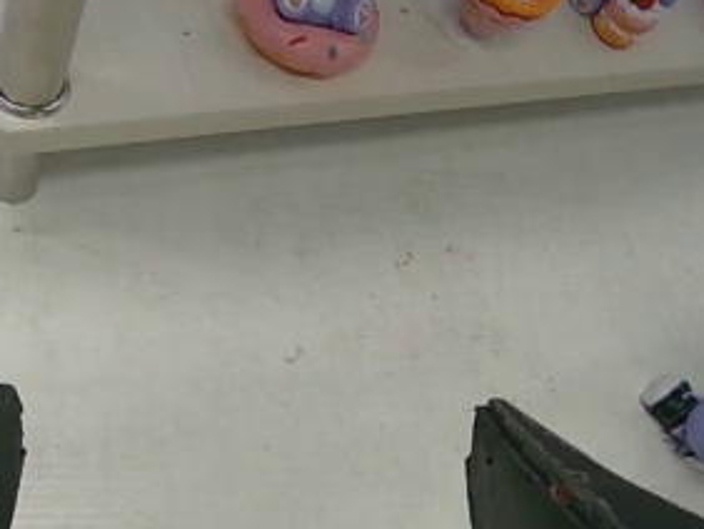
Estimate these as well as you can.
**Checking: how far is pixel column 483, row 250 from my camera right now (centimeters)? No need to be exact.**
48 centimeters

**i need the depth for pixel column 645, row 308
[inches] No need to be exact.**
20 inches

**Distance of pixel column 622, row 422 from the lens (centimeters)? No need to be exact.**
47 centimeters

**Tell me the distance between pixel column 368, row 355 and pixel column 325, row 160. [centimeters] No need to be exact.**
10 centimeters

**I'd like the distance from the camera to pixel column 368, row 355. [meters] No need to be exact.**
0.43 meters

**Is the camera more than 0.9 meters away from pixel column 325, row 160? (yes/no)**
No

